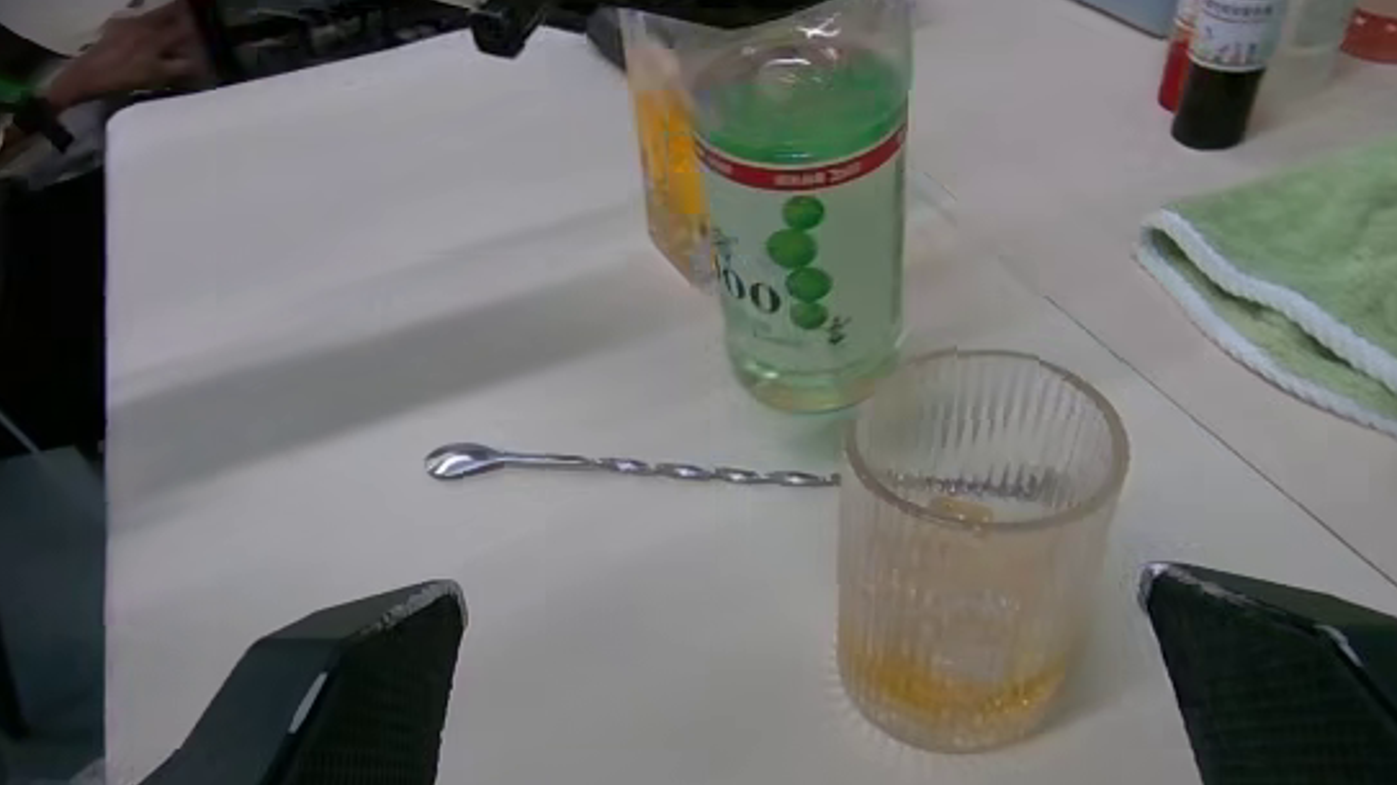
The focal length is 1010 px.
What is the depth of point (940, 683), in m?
0.281
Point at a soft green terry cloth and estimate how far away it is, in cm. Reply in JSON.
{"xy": [1364, 274], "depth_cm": 39.3}
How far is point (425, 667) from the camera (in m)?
0.092
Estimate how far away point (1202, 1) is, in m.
0.499
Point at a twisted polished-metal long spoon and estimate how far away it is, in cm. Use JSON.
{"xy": [461, 459], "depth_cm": 39.3}
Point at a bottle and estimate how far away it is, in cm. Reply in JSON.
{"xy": [803, 93], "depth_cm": 28.2}
